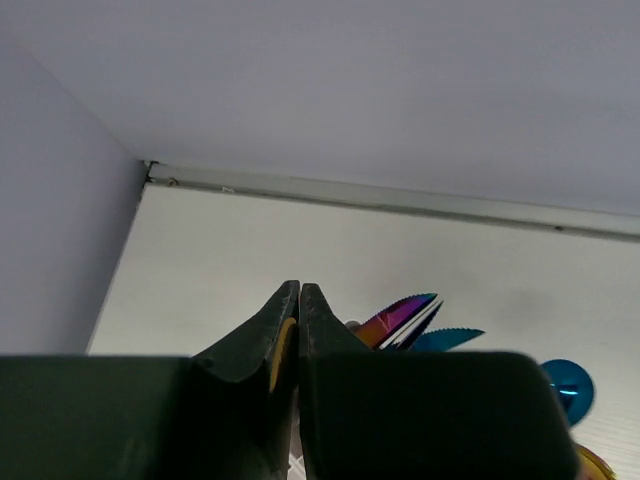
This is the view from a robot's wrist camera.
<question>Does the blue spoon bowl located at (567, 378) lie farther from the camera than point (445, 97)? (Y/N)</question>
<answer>N</answer>
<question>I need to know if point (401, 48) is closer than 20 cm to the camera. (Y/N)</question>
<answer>N</answer>
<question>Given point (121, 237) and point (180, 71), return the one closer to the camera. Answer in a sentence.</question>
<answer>I'd say point (180, 71).</answer>
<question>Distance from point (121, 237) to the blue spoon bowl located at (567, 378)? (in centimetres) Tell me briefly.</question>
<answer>roughly 48 cm</answer>
